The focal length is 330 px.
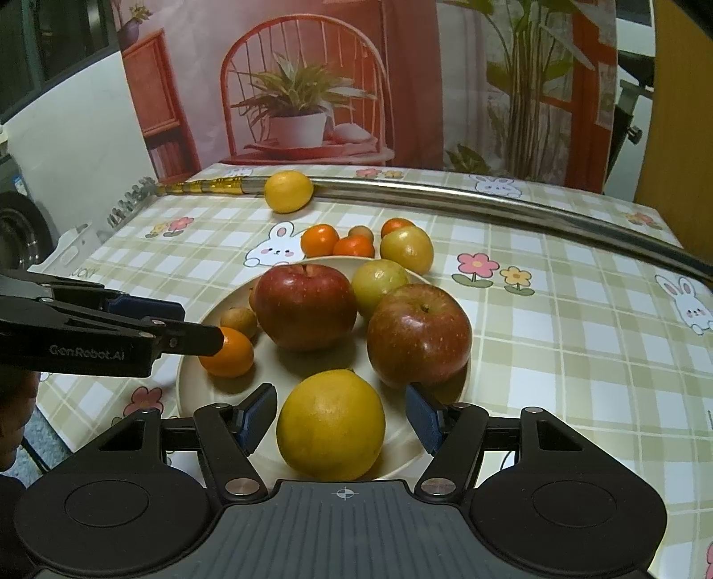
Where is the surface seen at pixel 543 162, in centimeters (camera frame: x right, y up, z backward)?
(43.0, 32.0, -56.4)

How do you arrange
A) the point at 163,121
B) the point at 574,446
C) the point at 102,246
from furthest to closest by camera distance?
the point at 163,121 > the point at 102,246 > the point at 574,446

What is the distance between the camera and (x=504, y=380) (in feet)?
0.681

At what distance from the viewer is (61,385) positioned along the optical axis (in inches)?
9.77

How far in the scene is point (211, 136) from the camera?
754 millimetres

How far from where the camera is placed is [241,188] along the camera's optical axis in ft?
1.567

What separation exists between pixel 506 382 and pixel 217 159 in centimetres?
88.2

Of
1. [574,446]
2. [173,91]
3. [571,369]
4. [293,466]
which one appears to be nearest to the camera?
[574,446]

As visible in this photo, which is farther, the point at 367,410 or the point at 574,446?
the point at 367,410

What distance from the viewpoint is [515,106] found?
51.1 centimetres

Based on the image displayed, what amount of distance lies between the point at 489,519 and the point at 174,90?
99.7 cm

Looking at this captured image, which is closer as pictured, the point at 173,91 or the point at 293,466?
the point at 293,466

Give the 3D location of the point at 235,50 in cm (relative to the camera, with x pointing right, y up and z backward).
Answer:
(-24.4, 60.7, -56.9)

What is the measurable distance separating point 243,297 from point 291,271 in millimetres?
73

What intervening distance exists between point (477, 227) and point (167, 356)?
0.345m

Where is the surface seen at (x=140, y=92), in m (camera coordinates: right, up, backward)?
(-0.572, 0.631, -0.670)

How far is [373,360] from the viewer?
0.190 metres

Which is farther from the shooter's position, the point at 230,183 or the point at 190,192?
the point at 190,192

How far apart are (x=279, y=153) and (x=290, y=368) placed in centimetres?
68.8

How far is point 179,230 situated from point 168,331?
13.18 inches

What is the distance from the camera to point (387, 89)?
579mm

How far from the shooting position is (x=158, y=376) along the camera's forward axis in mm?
246

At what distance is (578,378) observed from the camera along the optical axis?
19.5cm
